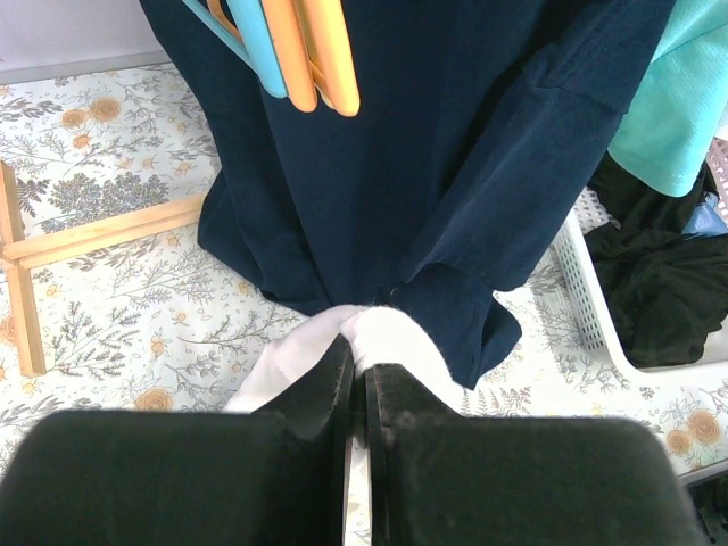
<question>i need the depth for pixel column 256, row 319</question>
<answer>52.7 centimeters.</answer>
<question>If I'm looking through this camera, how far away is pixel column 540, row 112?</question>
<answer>19.5 centimeters.</answer>
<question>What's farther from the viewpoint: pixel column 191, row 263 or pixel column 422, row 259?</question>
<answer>Pixel column 191, row 263.</answer>
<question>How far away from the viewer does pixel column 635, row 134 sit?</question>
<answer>27.0 centimeters.</answer>
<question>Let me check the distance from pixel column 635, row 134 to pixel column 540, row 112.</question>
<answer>11.7 centimeters.</answer>
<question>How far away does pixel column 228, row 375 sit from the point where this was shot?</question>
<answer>50.4 centimeters.</answer>
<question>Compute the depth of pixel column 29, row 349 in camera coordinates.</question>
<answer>47.2 centimeters.</answer>
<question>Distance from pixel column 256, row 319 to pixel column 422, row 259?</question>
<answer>28.0 centimeters.</answer>
